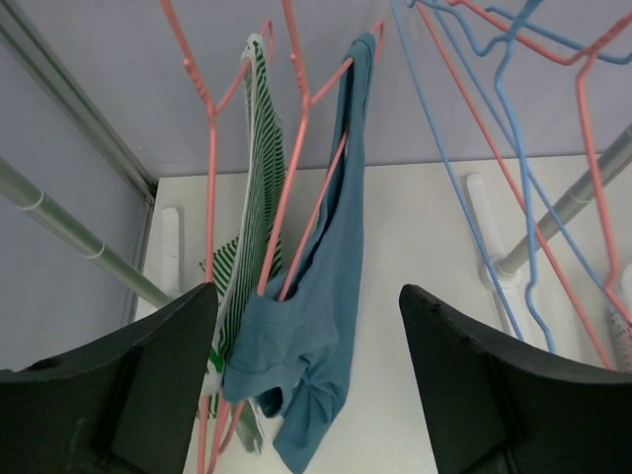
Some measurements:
How much distance lies between the spot at 197,109 and the spot at 148,238, point to point, in cm?
26.9 cm
The spot at 355,75 is how far from the camera, in cm?
31.0 cm
Along the viewing direction, how far away is the spot at 387,451, in cm?
52.3 cm
